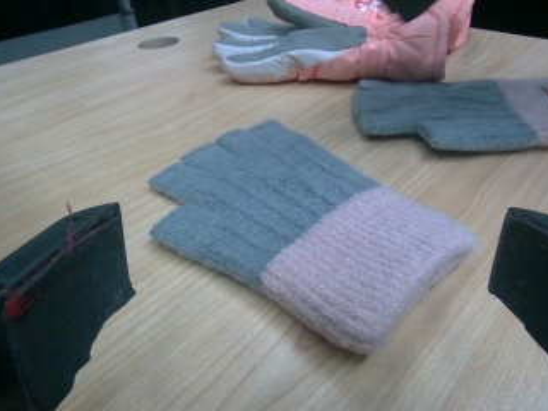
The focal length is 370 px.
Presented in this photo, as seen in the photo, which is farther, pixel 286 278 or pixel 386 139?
pixel 386 139

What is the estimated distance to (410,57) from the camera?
0.942 feet

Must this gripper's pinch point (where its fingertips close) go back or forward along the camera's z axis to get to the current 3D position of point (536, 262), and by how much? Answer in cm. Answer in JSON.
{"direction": "back", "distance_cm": 3.8}

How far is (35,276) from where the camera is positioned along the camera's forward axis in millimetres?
61

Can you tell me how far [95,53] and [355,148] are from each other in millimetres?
353

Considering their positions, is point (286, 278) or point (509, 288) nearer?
point (509, 288)

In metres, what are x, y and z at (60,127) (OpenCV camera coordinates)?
(-0.166, -0.061, 0.288)

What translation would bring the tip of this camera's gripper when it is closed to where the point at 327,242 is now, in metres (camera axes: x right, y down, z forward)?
(0.013, 0.008, 0.042)

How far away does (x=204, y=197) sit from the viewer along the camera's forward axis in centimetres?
19.6

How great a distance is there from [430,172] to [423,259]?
0.300 ft

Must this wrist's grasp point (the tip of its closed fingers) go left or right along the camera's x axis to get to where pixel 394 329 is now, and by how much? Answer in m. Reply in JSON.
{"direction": "right", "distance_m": 0.036}

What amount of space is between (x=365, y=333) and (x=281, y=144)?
0.431 ft

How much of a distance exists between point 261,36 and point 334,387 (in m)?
0.319

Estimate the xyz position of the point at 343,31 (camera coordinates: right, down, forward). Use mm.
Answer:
(58, -146, 312)

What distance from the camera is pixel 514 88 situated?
0.892 ft

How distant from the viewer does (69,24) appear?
4.556 feet

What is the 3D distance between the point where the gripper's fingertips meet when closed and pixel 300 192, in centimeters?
7.7

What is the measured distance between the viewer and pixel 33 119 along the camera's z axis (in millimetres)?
304

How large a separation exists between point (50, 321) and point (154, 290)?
0.099m

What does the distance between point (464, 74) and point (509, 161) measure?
14.1 cm

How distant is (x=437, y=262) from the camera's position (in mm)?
141

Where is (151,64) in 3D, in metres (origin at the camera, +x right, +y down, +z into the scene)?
(-0.130, -0.150, 0.393)

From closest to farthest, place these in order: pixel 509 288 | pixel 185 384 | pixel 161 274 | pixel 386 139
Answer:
pixel 509 288
pixel 185 384
pixel 161 274
pixel 386 139

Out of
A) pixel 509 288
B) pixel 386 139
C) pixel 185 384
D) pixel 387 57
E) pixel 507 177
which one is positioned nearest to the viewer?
pixel 509 288

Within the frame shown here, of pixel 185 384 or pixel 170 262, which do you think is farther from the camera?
pixel 170 262

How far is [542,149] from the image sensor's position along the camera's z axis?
0.749ft

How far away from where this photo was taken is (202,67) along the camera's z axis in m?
0.375
